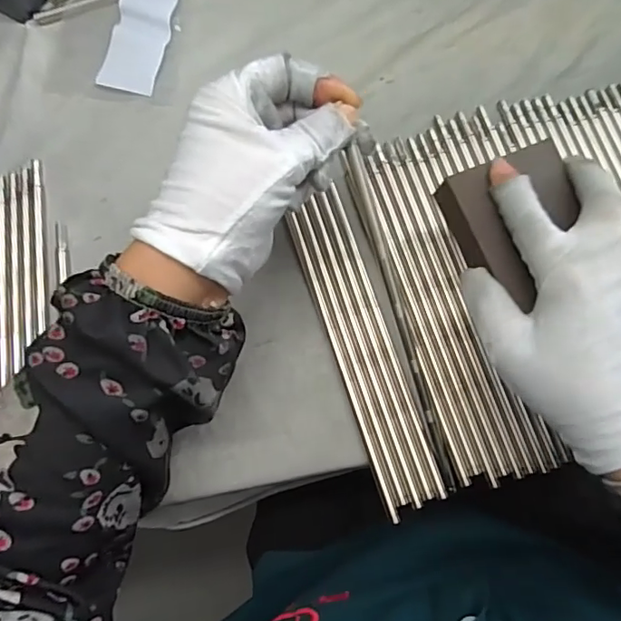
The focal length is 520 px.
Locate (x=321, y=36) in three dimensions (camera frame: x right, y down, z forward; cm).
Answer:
(1.2, -20.5, 39.6)

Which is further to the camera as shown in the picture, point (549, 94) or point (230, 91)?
point (549, 94)

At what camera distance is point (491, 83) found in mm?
361

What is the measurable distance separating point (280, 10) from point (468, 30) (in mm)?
142

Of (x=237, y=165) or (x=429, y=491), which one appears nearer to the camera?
(x=237, y=165)

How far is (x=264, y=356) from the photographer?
35.0cm

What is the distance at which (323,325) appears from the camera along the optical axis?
34.3cm

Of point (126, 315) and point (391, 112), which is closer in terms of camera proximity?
point (126, 315)

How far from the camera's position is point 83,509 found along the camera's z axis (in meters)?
0.248

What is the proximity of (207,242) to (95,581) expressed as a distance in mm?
176

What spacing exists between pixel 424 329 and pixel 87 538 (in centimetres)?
20.7

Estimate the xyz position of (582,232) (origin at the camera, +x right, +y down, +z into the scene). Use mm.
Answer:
(129, -37, 228)

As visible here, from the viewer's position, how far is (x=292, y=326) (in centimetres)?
35.0

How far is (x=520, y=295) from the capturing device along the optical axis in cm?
24.0

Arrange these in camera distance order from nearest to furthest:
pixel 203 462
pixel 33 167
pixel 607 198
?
pixel 607 198
pixel 203 462
pixel 33 167

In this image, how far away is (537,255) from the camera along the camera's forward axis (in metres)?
0.232

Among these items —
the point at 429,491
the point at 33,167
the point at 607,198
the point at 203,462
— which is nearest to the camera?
the point at 607,198

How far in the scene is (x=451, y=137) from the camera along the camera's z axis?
354mm

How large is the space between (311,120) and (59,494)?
197mm

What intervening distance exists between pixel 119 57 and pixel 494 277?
0.322 m

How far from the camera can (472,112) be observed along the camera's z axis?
0.356 metres

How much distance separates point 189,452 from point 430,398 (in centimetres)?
15.4

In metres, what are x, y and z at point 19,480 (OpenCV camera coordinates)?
(-0.114, 0.069, 0.236)
